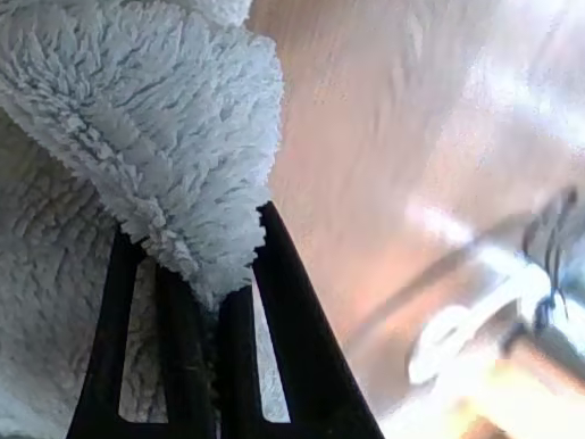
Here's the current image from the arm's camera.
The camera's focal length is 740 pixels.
Query: Need depth of the spot at pixel x=577, y=264 from the camera.
Result: 56.2 in.
Query: What's the depth to the spot at pixel x=415, y=38?
Result: 19.9 in.
Query: Judging from the image, how far is the spot at pixel x=518, y=67 from the spot at pixel x=415, y=38?
Result: 8.0 in.
Query: From where the camera stands, is the spot at pixel x=518, y=67 or the spot at pixel x=517, y=432 closer?
Result: The spot at pixel x=518, y=67.
Query: Need depth of the spot at pixel x=418, y=239 from the camera.
Result: 30.2 in.
